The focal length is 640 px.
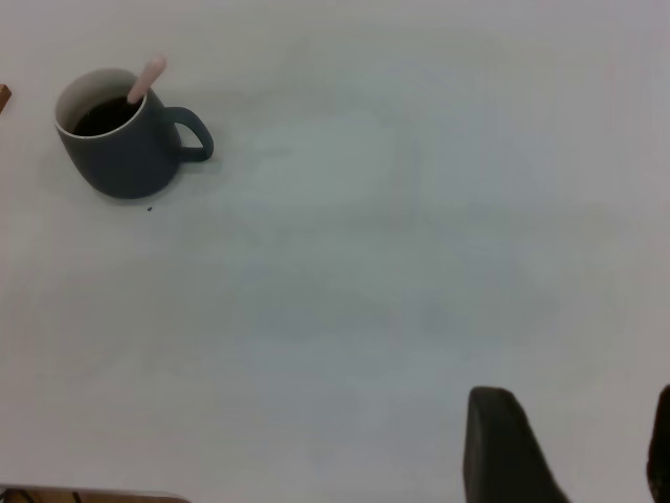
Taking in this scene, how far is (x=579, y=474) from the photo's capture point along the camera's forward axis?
1.483ft

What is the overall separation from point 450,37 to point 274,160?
239 millimetres

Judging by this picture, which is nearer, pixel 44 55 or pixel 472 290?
pixel 472 290

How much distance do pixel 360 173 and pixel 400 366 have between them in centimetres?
19.3

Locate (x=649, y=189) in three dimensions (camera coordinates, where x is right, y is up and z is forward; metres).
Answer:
(0.283, 0.060, 0.568)

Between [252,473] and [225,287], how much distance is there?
0.514ft

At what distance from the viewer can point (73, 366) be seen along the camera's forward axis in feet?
1.700

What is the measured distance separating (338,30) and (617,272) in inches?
15.04

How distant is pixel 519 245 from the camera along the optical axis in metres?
0.548

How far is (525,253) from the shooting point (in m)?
0.544

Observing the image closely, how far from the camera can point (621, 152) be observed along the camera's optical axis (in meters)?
0.590

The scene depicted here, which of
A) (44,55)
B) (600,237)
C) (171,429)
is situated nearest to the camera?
(171,429)

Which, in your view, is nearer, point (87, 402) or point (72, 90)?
point (87, 402)

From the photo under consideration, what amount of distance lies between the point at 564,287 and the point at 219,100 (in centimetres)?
38.1

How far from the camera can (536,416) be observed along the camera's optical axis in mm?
475

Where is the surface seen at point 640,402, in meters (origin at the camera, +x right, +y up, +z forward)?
(0.229, -0.108, 0.475)

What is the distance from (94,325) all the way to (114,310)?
19 mm

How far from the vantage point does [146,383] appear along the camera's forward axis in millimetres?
507

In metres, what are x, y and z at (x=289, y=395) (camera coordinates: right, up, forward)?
(-0.031, -0.108, 0.494)

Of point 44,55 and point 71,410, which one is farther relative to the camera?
point 44,55

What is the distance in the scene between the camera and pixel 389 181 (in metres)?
0.590

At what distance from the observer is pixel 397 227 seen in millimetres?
565

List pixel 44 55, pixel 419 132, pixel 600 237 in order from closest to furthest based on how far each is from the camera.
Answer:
1. pixel 600 237
2. pixel 419 132
3. pixel 44 55
